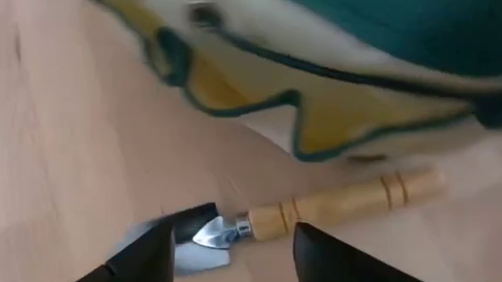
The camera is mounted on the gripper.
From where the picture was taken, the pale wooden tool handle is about 17 cm away.
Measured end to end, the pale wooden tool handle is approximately 10 cm.
